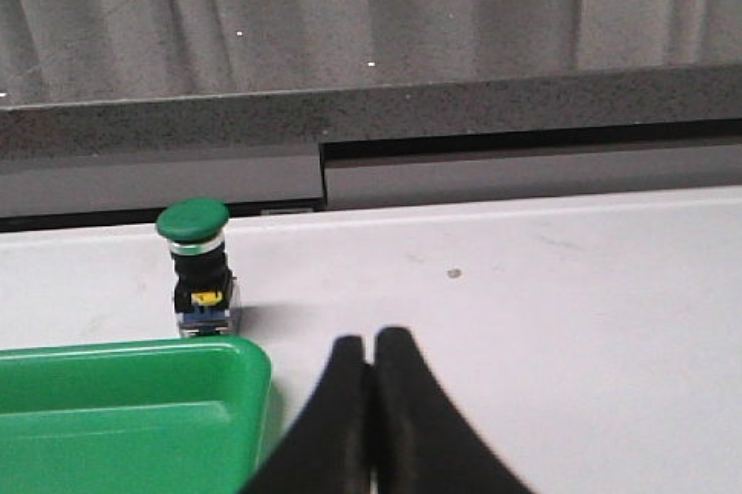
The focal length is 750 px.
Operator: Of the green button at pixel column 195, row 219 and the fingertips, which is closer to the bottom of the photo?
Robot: The fingertips
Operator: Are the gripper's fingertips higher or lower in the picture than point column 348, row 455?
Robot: Higher
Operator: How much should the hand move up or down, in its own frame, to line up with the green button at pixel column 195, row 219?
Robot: 8.7 centimeters down
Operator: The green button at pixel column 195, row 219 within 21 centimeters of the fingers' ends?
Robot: Nope
